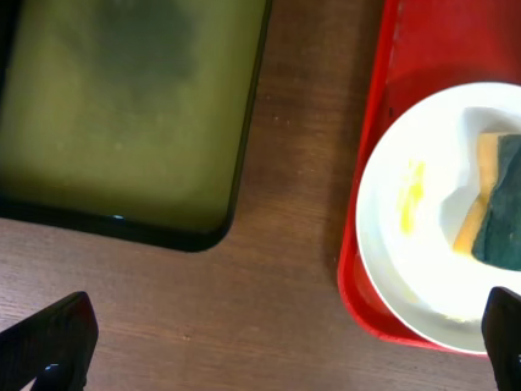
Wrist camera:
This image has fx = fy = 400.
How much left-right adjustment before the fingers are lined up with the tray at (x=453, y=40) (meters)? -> right by 0.120
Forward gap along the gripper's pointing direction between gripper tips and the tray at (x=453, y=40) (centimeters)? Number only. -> 23.6
